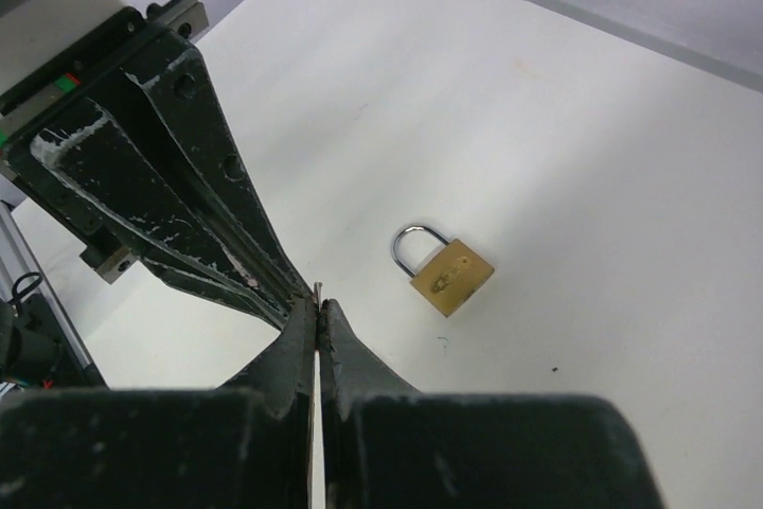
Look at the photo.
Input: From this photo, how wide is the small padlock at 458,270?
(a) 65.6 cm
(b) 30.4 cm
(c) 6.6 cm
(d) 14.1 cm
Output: (c)
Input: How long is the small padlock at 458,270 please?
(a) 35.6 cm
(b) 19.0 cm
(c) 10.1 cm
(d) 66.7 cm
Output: (c)
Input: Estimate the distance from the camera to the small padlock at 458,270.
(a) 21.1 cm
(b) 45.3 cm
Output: (b)
